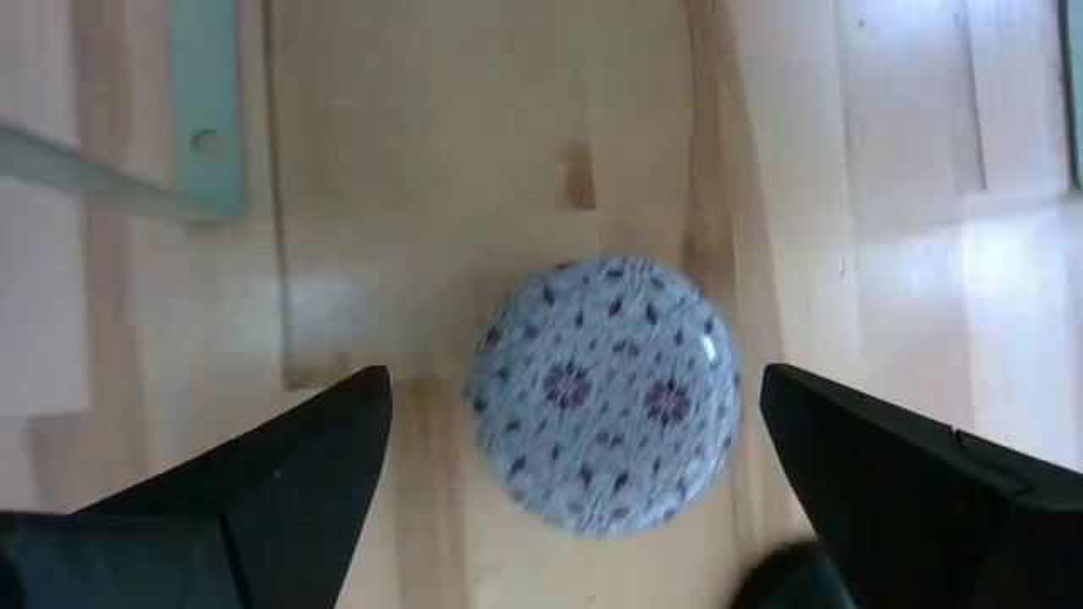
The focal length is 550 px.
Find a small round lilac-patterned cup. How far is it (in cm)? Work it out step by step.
Location: (603, 386)
Opposite edges: (568, 265), (643, 528)
Apparent size = sqrt((643 - 568)^2 + (528 - 265)^2) = 273 px
Real size: about 5.8 cm
Depth = focal length * real size / apparent size = 550 * 5.8 / 273 = 11.7 cm
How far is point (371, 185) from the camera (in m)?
0.150
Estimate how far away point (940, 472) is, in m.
0.067
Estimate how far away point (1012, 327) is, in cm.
19.9
